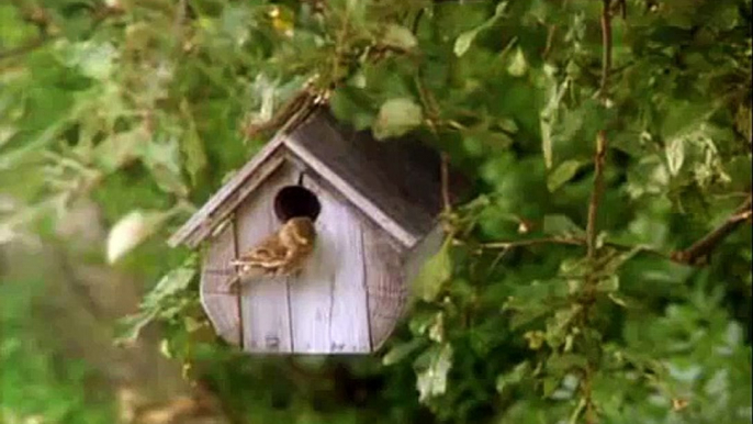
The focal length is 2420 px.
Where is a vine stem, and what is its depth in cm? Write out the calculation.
Position in the image: (596, 192)
Edges: (589, 257), (603, 130)
Size in pixels = sqrt((603 - 589)^2 + (257 - 130)^2) = 128 px
True size: about 14.2 cm
Depth = focal length * true size / size in pixels = 2420 * 14.2 / 128 = 268.5 cm
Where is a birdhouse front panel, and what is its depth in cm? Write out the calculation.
Position in the image: (319, 291)
Edges: (205, 265), (405, 291)
Size in pixels = sqrt((405 - 205)^2 + (291 - 265)^2) = 202 px
True size: about 21.8 cm
Depth = focal length * true size / size in pixels = 2420 * 21.8 / 202 = 261.2 cm
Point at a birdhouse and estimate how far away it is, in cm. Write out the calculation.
Position in the image: (347, 244)
Edges: (215, 327), (430, 149)
Size in pixels = sqrt((430 - 215)^2 + (327 - 149)^2) = 279 px
True size: about 30.2 cm
Depth = focal length * true size / size in pixels = 2420 * 30.2 / 279 = 261.9 cm
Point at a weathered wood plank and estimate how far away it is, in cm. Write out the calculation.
Position in the image: (265, 288)
Edges: (262, 185), (265, 352)
Size in pixels = sqrt((265 - 262)^2 + (352 - 185)^2) = 167 px
True size: about 18.2 cm
Depth = focal length * true size / size in pixels = 2420 * 18.2 / 167 = 263.7 cm
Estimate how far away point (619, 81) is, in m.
2.772
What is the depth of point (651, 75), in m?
2.811
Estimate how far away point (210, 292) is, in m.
2.657
